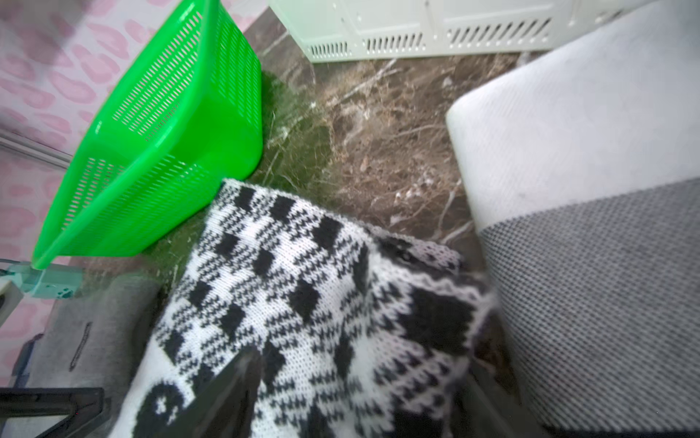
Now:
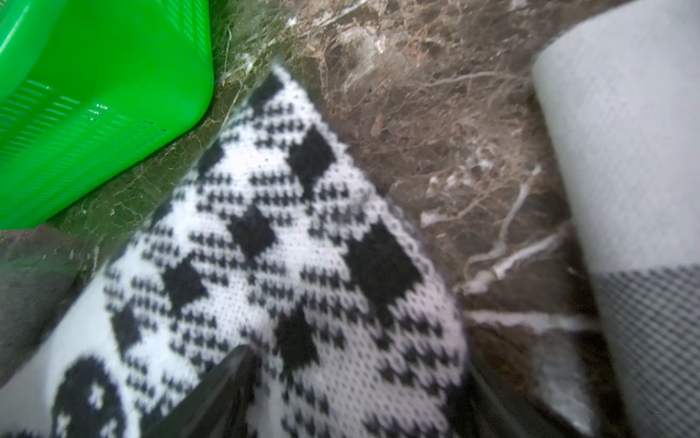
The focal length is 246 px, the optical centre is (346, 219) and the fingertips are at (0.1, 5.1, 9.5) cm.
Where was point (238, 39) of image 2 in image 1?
[279, 118]
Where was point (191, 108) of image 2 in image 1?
[248, 164]
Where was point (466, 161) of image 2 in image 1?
[418, 181]
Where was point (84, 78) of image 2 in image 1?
[193, 149]
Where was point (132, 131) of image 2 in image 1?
[211, 180]
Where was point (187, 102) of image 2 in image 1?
[246, 160]
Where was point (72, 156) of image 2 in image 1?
[169, 201]
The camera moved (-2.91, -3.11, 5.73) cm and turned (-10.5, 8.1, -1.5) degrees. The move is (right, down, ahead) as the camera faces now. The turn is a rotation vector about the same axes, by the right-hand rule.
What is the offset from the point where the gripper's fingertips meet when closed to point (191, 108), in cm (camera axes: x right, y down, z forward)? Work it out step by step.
Same point in image 1: (248, 164)
Lens distortion: small
Without the rotation = (248, 164) rotated by (10.5, -8.1, 1.5) degrees = (199, 104)
Shift in x = 199 - 191 = 8 px, too small to triangulate
Depth by eye ≈ 17.9 cm
Right of the camera ≈ -11.3 cm
Down from the camera ≈ -7.6 cm
From the fingertips = (right, down, depth) - fingertips = (-11.3, -7.6, 17.9) - (0.1, 5.1, 9.5) = (-11.4, -12.7, 8.4) cm
Would the fingertips close on that exact spot? no
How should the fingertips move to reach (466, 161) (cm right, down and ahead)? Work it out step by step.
Same point in image 1: (418, 181)
Lens distortion: small
Without the rotation = (418, 181) rotated by (10.5, -8.1, 1.5) degrees = (385, 136)
Shift in x = 385 - 466 = -81 px
Pixels from centre = 385 - 346 = 39 px
Depth = (focal length × move right - pixels from centre × move ahead) / shift = (246 × (-2.91) - 39 × 5.73) / (-81) = (-715.86 - 223.47) / (-81) = -939.33 / (-81) = 11.6 cm
Right of the camera = (x - centre x) × depth / focal length = (466 - 346) × 11.6 / 246 = 5.7 cm
Down from the camera = (y - centre y) × depth / focal length = (161 - 219) × 11.6 / 246 = -2.7 cm
From the fingertips = (right, down, depth) - fingertips = (5.7, -2.7, 11.6) - (0.1, 5.1, 9.5) = (5.6, -7.8, 2.1) cm
Would the fingertips close on that exact spot? no
